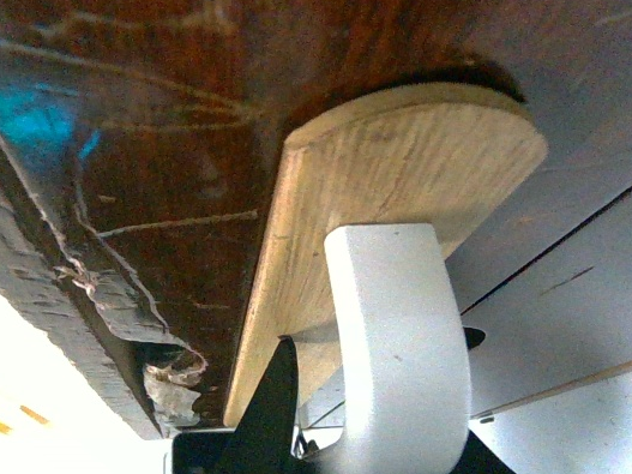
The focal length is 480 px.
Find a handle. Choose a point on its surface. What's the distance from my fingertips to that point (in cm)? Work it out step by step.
Where the fingertips would meet: pixel (311, 344), depth: about 10.0 cm
Handle: pixel (393, 352), depth: about 5.6 cm
Ahead = object depth - fingertip depth = 5.6 - 10.0 = -4.4 cm
Right of the fingertips: about 0.6 cm
Down from the fingertips: about -0.9 cm
Straight-line distance = sqrt(ahead^2 + right^2 + down^2) = sqrt((-4.4)^2 + 0.6^2 + (-0.9)^2) = 4.5 cm
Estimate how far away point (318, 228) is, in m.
0.061
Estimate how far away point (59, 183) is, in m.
0.057
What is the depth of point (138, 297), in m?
0.085
